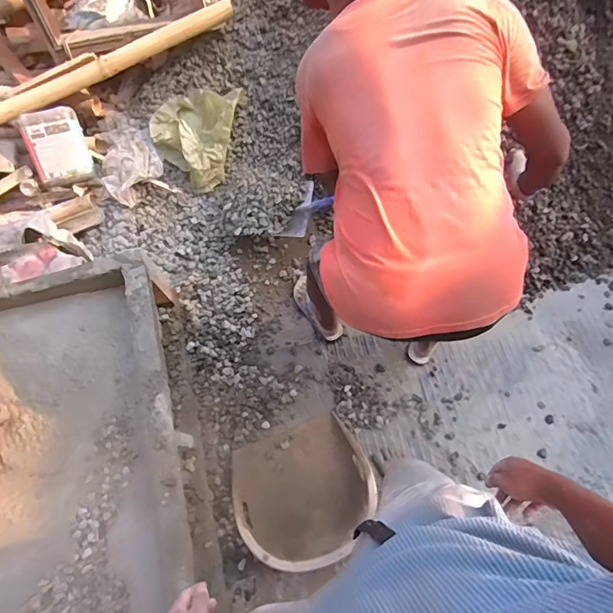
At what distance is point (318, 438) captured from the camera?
1417mm

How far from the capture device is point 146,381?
1117 mm

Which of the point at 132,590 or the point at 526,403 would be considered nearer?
the point at 132,590

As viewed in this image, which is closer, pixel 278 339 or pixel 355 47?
pixel 355 47

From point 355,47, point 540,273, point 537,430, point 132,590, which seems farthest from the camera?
point 540,273

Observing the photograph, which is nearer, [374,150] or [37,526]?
[374,150]

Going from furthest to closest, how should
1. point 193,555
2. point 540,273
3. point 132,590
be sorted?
1. point 540,273
2. point 193,555
3. point 132,590

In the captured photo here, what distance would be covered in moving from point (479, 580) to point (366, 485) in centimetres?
102.8

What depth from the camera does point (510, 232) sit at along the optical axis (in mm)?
764

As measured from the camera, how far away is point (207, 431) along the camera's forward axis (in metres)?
1.386

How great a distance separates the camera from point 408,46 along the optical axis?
2.348ft

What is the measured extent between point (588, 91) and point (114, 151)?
163.1 cm

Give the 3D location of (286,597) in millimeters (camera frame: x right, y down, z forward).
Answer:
(-59, 840, 1259)

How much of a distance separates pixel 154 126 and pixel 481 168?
1288mm

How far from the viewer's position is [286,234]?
5.246 feet

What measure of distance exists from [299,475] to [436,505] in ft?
2.822

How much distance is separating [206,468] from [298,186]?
0.993 m

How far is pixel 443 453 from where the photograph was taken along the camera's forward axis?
4.695 ft

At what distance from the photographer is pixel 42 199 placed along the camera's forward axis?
5.051 feet

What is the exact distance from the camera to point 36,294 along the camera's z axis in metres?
1.266

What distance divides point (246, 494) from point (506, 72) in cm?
125.2

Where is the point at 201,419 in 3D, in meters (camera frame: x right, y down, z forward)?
(-0.332, 0.358, 1.385)

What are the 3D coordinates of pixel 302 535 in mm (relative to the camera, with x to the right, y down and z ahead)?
(-12, 670, 1274)
